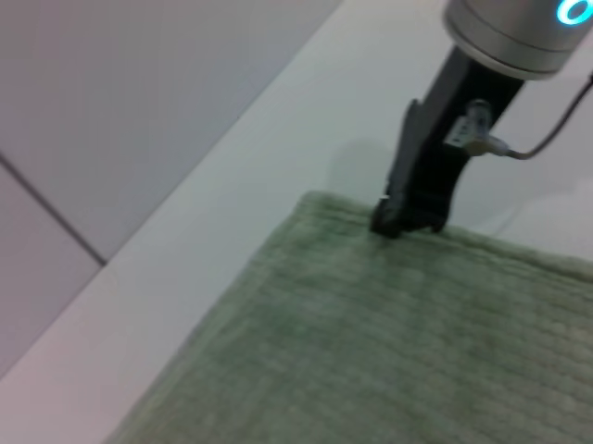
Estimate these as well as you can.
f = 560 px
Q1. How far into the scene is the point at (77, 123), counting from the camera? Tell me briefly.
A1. 0.397 meters.

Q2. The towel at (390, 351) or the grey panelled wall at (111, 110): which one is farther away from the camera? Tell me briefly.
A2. The grey panelled wall, I'd say.

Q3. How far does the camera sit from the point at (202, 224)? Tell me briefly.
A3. Close to 0.453 meters.

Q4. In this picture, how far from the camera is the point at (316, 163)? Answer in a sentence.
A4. I'd estimate 0.452 meters.

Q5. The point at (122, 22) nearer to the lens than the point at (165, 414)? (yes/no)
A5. no

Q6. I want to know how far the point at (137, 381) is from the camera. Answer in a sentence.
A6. That's 0.368 meters.

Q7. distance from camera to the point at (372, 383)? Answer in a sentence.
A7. The depth is 0.308 meters.

